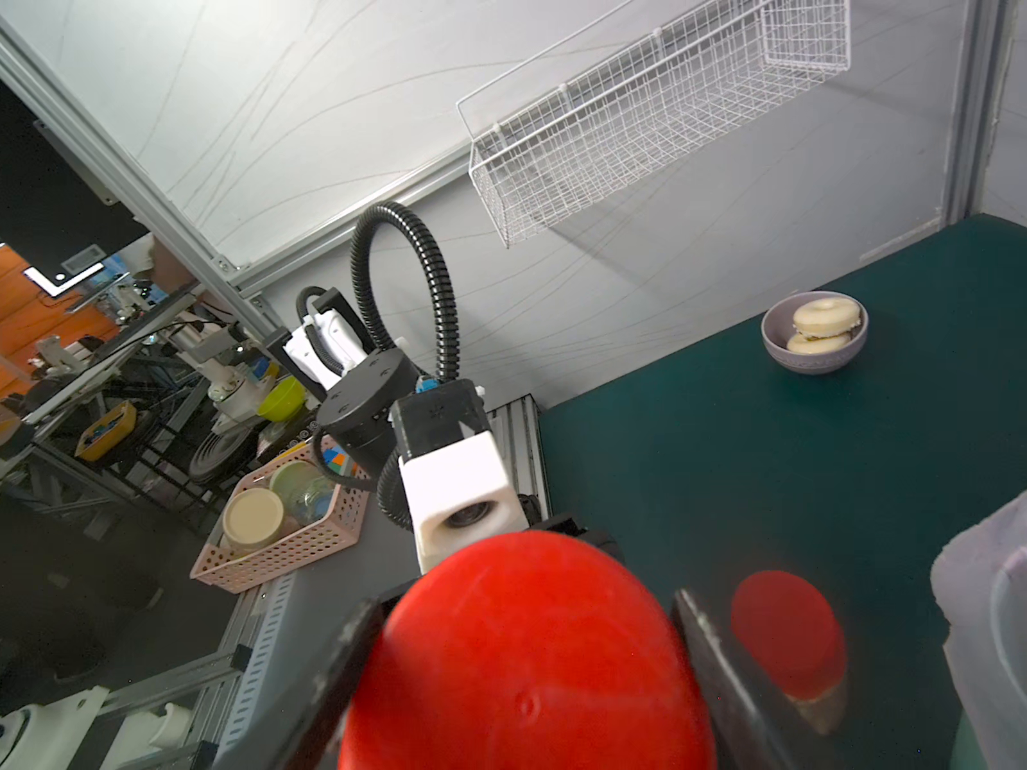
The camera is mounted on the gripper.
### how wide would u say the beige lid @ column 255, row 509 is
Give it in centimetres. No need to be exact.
My estimate is 10 cm.

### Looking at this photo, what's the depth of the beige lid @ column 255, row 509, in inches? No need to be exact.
Around 28 in.

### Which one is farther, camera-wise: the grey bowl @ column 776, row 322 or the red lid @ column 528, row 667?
The grey bowl lies farther out.

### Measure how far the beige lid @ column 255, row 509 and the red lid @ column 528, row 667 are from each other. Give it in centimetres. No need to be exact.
Best guess: 79 cm.

